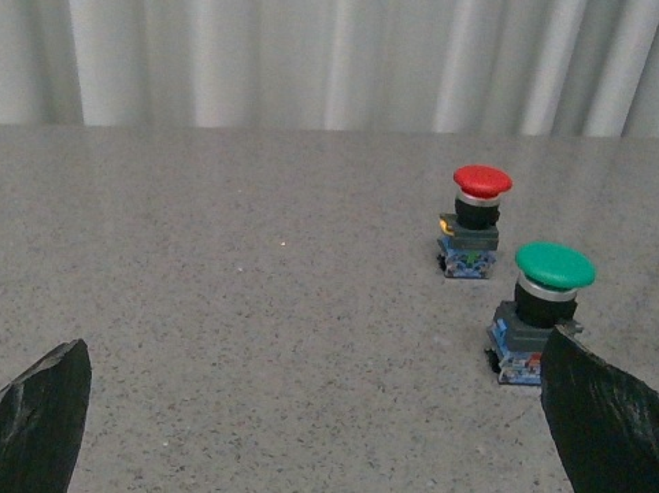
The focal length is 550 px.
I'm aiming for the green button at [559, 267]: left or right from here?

right

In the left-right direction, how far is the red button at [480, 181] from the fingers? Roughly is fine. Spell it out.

right: fourteen centimetres

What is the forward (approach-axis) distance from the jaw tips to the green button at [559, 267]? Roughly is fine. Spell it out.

fifteen centimetres

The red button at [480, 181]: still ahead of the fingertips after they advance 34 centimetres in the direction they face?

nope

